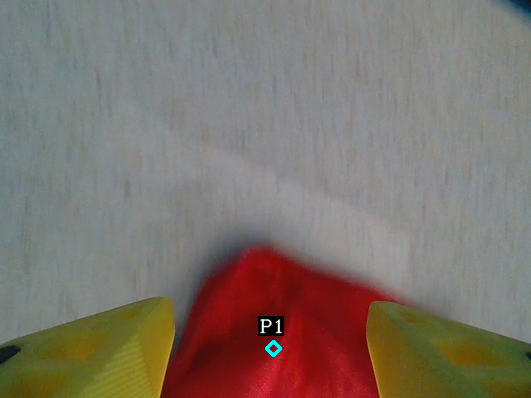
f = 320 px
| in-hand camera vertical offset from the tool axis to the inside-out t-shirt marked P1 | Down: 11.0 cm. |
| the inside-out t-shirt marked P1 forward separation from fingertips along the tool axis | 7.5 cm. |
